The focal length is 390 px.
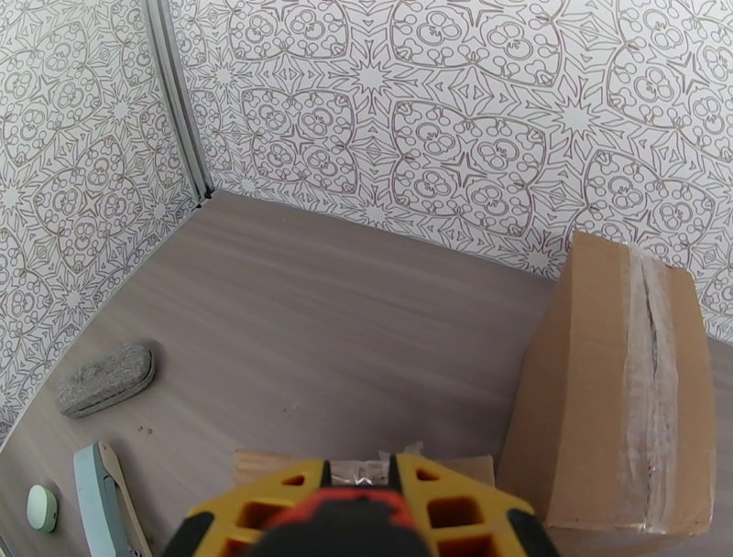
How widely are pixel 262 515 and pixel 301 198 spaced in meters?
0.578

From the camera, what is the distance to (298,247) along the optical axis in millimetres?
527

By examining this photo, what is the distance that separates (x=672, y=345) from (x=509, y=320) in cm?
23.3

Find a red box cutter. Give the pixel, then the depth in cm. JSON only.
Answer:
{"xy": [353, 513], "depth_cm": 6.2}

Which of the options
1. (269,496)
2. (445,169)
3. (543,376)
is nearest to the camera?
(269,496)

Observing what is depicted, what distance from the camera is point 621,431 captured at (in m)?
0.167

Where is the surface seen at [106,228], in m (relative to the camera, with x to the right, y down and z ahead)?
(-0.414, -0.083, 0.513)

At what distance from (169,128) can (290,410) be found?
0.515 m

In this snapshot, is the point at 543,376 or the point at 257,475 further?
the point at 543,376

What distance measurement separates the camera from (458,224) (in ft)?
1.676

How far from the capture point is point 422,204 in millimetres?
516

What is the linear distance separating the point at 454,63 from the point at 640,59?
21.4cm

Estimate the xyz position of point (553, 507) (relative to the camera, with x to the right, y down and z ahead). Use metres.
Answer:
(0.097, 0.114, 0.147)

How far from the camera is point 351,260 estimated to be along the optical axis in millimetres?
505

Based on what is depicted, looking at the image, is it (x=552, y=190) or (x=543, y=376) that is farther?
(x=552, y=190)

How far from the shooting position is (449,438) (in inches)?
13.18

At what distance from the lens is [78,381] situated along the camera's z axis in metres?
0.344

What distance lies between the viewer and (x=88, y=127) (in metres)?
0.417
